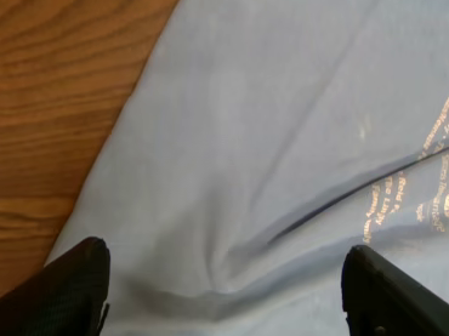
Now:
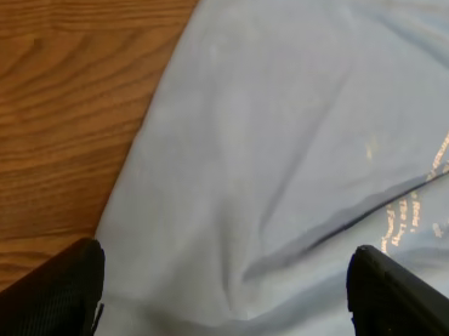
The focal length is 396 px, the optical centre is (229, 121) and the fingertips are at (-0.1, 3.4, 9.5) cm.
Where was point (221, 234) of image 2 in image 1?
[208, 209]
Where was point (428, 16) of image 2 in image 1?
out of view
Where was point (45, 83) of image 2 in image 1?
[35, 38]
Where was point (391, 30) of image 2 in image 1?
[392, 4]
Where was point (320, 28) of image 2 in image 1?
[321, 1]
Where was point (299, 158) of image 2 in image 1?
[292, 135]
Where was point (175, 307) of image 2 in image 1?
[156, 279]
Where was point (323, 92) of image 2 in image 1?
[320, 69]
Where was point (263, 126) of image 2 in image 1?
[257, 103]
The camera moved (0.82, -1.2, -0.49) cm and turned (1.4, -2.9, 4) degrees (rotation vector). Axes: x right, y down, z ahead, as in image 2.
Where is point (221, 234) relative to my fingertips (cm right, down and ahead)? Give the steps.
Same point in image 1: (208, 209)
Lens distortion: small
Corrected for the turn = (208, 209) rotated by (-1.4, 2.9, -4) degrees = (235, 220)
Shift in x = 235 - 221 = 14 px
Pixels from centre = 235 - 229 = 6 px
Depth = (focal length · move right - pixels from centre · move ahead) / shift = (396 · 0.82 - 6 · (-0.49)) / 14 = (324.72 - (-2.94)) / 14 = 327.66 / 14 = 23.4 cm
Right of the camera = (x - centre x) · depth / focal length = (221 - 229) · 23.4 / 396 = -0.5 cm
Down from the camera = (y - centre y) · depth / focal length = (234 - 121) · 23.4 / 396 = 6.7 cm
Offset = (right, down, depth) - fingertips = (-0.5, 6.7, 23.4) - (-0.1, 3.4, 9.5) = (-0.4, 3.3, 13.9) cm
Would the fingertips close on that exact spot? no
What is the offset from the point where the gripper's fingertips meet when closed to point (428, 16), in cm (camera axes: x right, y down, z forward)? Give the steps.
Same point in image 1: out of view, so can't triangulate
Depth ≈ 28.2 cm
Right of the camera = (x - centre x) · depth / focal length = (428 - 229) · 28.2 / 396 = 14.2 cm
Down from the camera = (y - centre y) · depth / focal length = (16 - 121) · 28.2 / 396 = -7.5 cm
Offset = (right, down, depth) - fingertips = (14.2, -7.5, 28.2) - (-0.1, 3.4, 9.5) = (14.3, -10.9, 18.7) cm
Would the fingertips close on that exact spot? no
